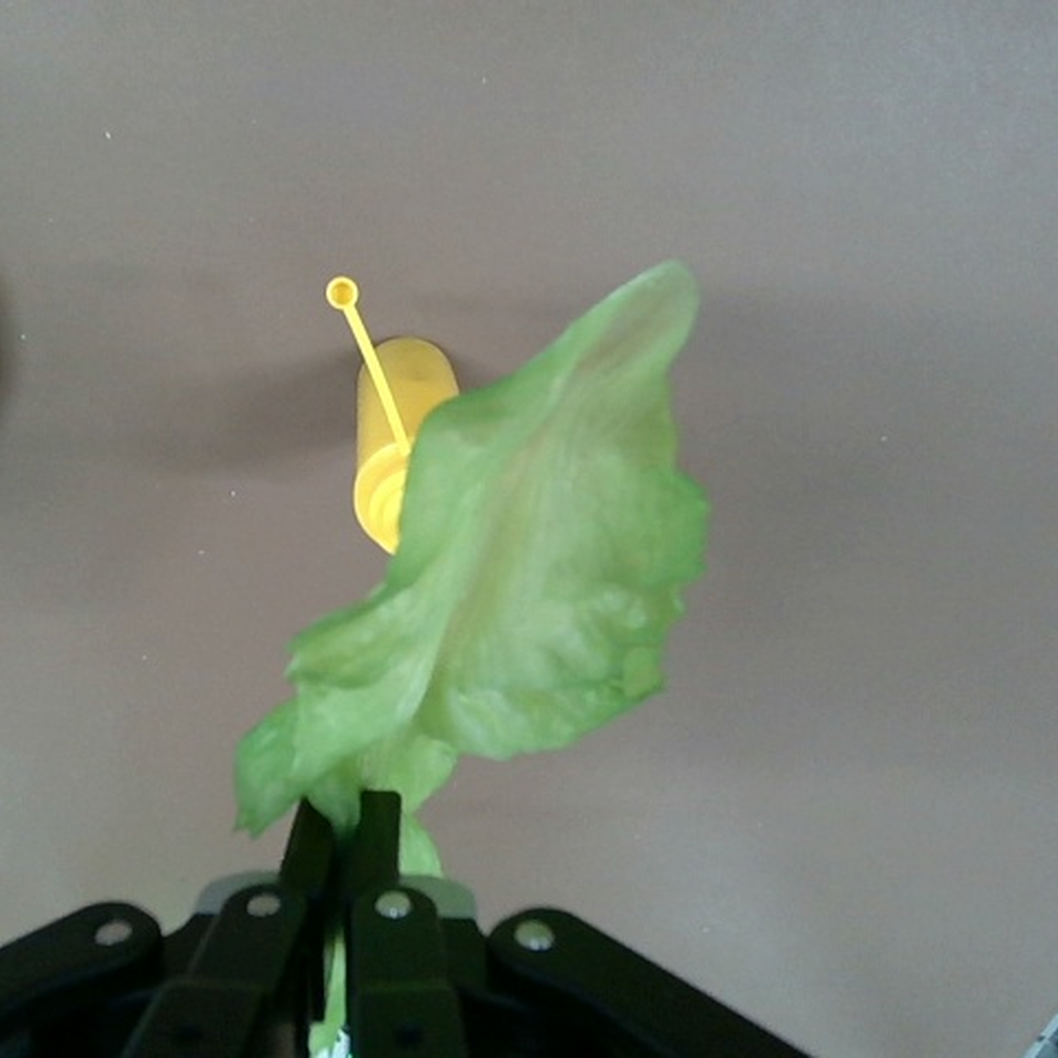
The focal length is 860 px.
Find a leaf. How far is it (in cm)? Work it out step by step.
Position in the image: (525, 605)
Edges: (400, 792), (698, 295)
Size in the image = √((698 − 400)² + (792 − 295)²) = 579 px
Actual size ≈ 9.7 cm
Distance = focal length × actual size ÷ size in the image = 860 × 9.7 ÷ 579 = 14.4 cm
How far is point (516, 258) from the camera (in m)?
0.40
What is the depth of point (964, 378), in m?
0.44
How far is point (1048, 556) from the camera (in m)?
0.49
